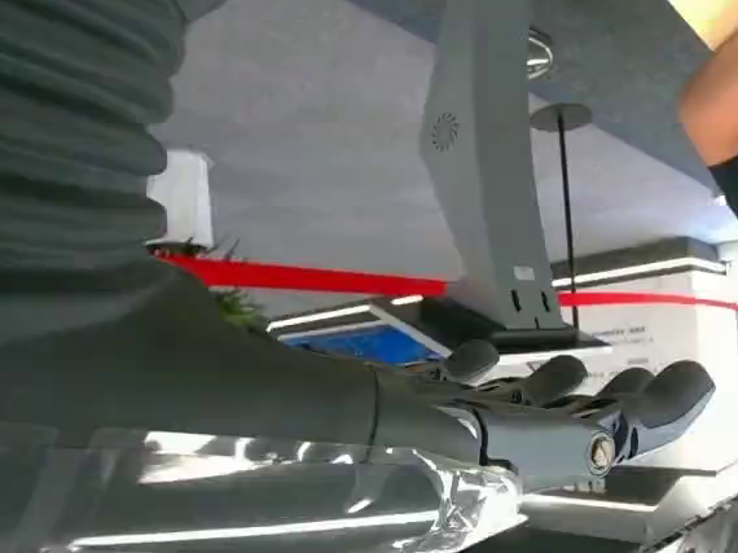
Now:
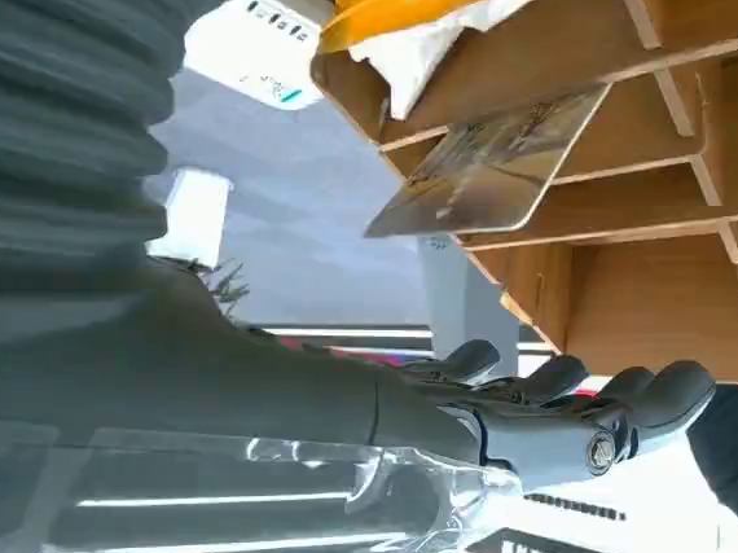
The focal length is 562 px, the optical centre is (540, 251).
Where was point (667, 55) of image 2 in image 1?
out of view
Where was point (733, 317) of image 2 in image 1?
out of view
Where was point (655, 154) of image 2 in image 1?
out of view
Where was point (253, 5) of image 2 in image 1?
out of view
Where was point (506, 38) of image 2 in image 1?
out of view
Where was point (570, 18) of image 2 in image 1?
out of view
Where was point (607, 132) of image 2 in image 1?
out of view
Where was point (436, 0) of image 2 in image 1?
out of view
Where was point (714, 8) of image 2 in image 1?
out of view
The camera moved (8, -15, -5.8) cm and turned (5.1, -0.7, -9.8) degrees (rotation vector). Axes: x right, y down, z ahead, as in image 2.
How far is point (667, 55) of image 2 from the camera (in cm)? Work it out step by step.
Match in image 1: out of view, so can't triangulate
Depth ≈ 12.5 cm
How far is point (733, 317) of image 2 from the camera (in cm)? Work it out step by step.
Match in image 1: out of view, so can't triangulate
Depth ≈ 22.6 cm
